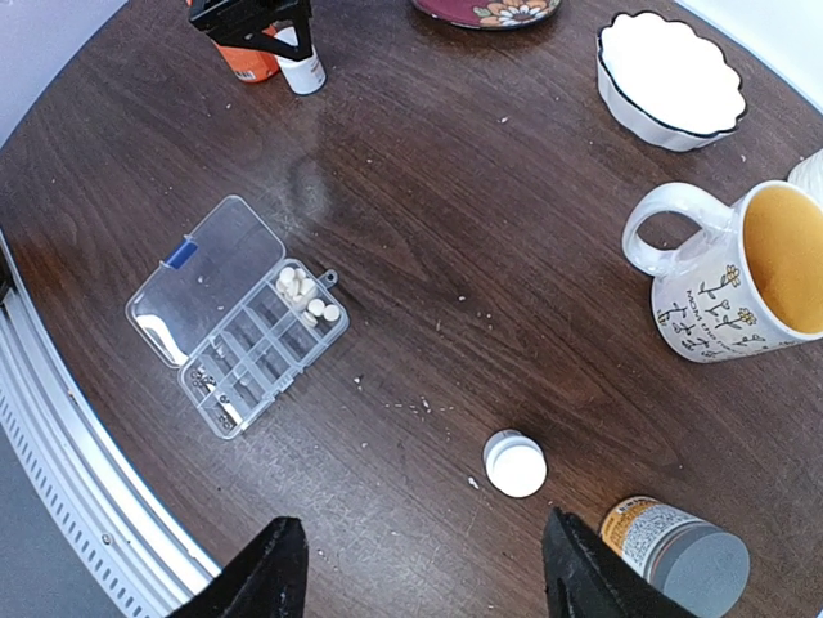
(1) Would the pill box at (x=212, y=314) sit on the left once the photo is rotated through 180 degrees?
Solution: no
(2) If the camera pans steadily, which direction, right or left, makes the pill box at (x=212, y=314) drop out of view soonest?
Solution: right
